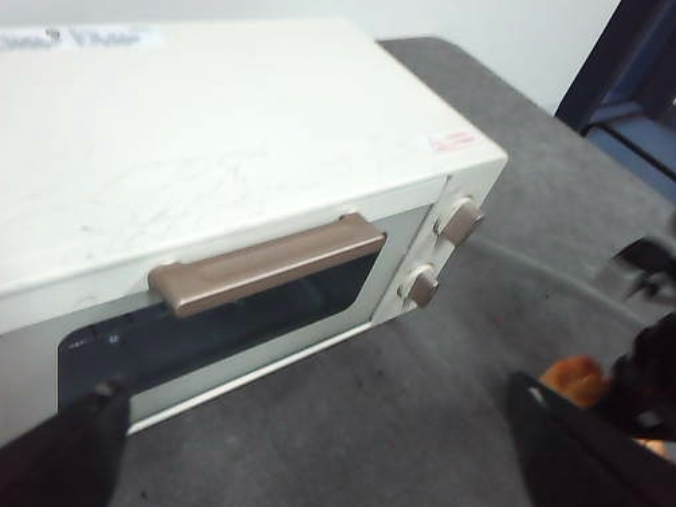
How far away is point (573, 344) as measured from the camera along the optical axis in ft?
2.109

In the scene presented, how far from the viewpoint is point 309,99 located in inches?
16.20

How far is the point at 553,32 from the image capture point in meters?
1.414

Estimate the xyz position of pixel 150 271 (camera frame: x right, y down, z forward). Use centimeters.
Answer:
(-8.9, 0.9, 28.6)

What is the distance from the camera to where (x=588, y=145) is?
39.52 inches

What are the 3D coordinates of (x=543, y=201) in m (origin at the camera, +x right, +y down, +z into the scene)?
(0.278, -0.070, 0.833)

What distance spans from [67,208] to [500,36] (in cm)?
119.4

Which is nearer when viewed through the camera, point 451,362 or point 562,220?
point 451,362

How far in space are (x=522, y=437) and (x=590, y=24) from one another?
1.618 meters

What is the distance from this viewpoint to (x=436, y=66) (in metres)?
1.053

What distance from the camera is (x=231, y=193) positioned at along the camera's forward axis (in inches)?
12.56

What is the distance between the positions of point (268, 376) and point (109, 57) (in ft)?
0.882

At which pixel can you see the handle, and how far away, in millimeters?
(268, 263), 310 millimeters

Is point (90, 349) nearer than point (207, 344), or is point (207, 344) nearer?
point (90, 349)

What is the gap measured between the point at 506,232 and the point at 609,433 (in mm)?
682

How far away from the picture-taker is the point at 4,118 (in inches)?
12.12

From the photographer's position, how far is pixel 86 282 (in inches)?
10.48

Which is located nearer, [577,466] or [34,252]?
[577,466]

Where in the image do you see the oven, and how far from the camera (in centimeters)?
(175, 153), 32.9 centimeters
